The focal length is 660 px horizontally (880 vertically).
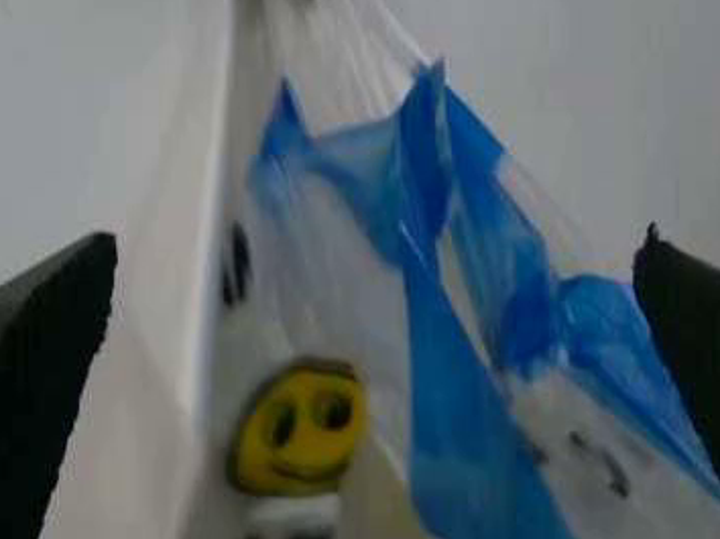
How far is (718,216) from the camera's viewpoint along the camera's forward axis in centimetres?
66.0

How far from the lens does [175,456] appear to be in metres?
0.36

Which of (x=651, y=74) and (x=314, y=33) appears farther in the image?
(x=651, y=74)

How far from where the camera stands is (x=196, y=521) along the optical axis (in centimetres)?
36.6

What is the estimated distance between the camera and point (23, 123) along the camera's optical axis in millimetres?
303

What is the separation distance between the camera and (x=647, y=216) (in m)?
0.60

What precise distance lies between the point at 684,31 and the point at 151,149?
0.47 metres

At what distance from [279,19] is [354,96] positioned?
0.173 feet

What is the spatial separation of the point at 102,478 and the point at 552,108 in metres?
0.37

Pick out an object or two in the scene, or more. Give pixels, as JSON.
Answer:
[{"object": "garbage bag", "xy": [487, 375]}, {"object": "yellow smiley", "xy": [297, 430]}]

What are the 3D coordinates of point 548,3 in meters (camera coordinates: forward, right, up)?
(0.486, 0.136, 0.145)

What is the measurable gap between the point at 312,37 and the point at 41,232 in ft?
0.53

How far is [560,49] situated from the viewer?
0.50 meters

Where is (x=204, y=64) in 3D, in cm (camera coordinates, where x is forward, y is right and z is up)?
(34.5, -8.3, 8.2)

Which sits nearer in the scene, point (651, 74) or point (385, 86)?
point (385, 86)

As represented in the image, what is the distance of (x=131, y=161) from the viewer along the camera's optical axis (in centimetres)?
33.3

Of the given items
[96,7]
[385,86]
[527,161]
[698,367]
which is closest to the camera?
[698,367]

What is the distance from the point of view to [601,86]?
1.751 feet
